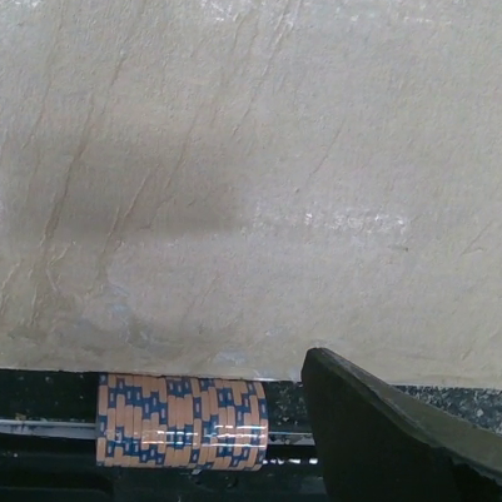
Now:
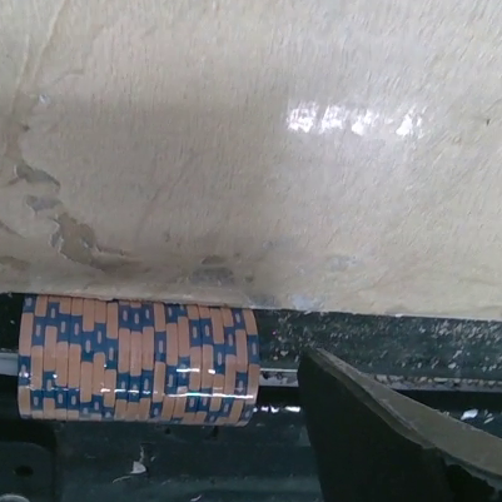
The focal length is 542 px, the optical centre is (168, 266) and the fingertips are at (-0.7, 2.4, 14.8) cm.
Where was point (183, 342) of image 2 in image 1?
[213, 404]
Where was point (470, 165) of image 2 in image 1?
[400, 277]
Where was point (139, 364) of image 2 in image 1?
[183, 420]
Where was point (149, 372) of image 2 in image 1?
[190, 426]
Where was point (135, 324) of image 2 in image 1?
[179, 392]
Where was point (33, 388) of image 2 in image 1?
[108, 439]
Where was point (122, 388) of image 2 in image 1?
[170, 439]
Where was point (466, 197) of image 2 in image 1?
[401, 298]
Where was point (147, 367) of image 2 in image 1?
[188, 422]
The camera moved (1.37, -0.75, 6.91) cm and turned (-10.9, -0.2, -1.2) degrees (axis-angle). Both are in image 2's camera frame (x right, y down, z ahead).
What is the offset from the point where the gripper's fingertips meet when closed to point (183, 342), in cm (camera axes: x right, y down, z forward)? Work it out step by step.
Match in image 1: (213, 404)
Lens distortion: small
With the camera's turn undone = (213, 404) rotated by (10.9, 0.2, 1.2) degrees = (212, 299)
Parallax in y = 299 - 342 = -43 px
Pixels from centre = 299 - 266 = 33 px
Depth = (focal length × move down - pixels from centre × move ahead) / parallax = (542 × (-0.75) - 33 × 6.91) / (-43) = (-406.5 - 228.03) / (-43) = -634.53 / (-43) = 14.8 cm
Right of the camera = (x - centre x) × depth / focal length = (183 - 168) × 14.8 / 542 = 0.4 cm
Down from the camera = (y - centre y) × depth / focal length = (342 - 266) × 14.8 / 542 = 2.1 cm
Offset = (right, down, depth) - fingertips = (0.4, 2.1, 14.8) - (-0.7, 2.4, 14.8) = (1.1, -0.3, 0.0) cm
Is that point where the fingertips would close? yes
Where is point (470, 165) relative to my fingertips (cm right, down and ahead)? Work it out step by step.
Match in image 1: (400, 277)
Lens distortion: small
With the camera's turn undone = (400, 277) rotated by (10.9, 0.2, 1.2) degrees = (406, 178)
Parallax in x = 406 - 470 = -64 px
Pixels from centre = 406 - 168 = 238 px
Depth = (focal length × move right - pixels from centre × move ahead) / parallax = (542 × 1.37 - 238 × 6.91) / (-64) = (742.54 - 1644.58) / (-64) = -902.04 / (-64) = 14.1 cm
Right of the camera = (x - centre x) × depth / focal length = (470 - 168) × 14.1 / 542 = 7.9 cm
Down from the camera = (y - centre y) × depth / focal length = (165 - 266) × 14.1 / 542 = -2.6 cm
Offset = (right, down, depth) - fingertips = (7.9, -2.6, 14.1) - (-0.7, 2.4, 14.8) = (8.6, -5.0, -0.7) cm
Is that point where the fingertips would close? no
